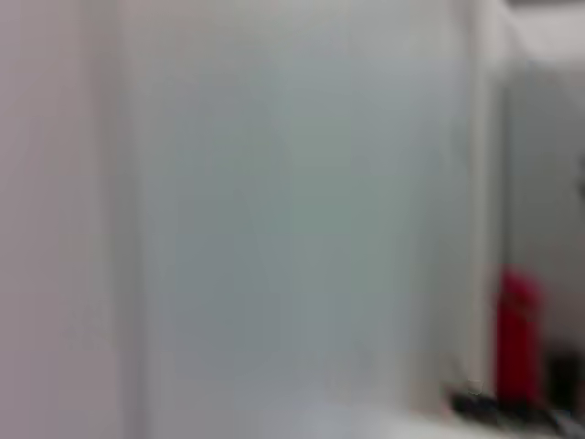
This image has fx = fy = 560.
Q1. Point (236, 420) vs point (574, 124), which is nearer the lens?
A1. Point (236, 420).

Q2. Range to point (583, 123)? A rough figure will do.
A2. 1022 mm.

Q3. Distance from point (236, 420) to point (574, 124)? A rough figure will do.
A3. 913 mm.

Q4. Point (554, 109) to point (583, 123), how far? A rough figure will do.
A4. 60 mm.

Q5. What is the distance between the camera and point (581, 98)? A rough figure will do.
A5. 1013 mm.

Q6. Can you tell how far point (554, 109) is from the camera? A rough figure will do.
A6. 1021 mm.

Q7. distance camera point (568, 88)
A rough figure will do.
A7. 1011 mm.

